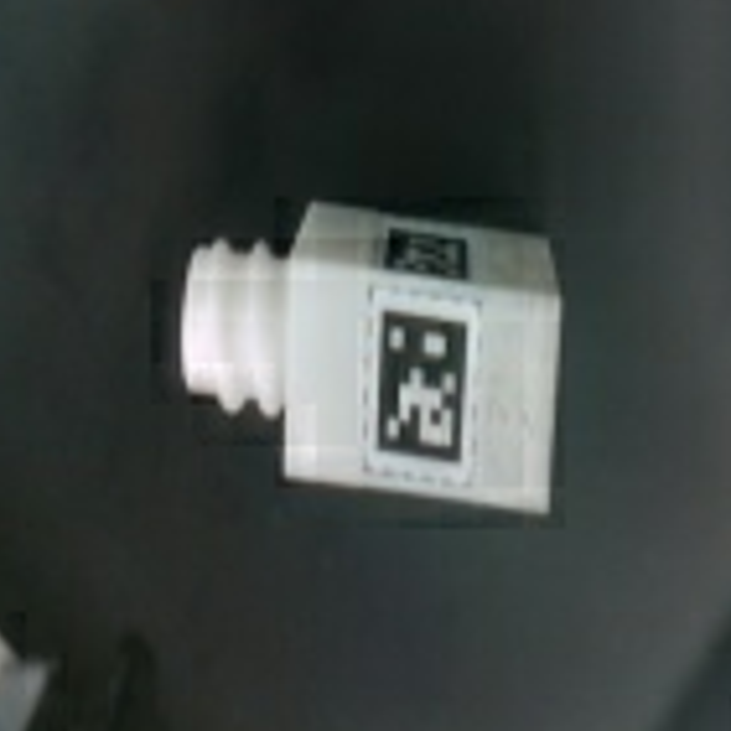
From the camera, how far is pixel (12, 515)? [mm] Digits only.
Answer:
238
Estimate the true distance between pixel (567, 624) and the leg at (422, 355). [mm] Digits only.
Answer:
74
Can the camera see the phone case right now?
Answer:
Nope.
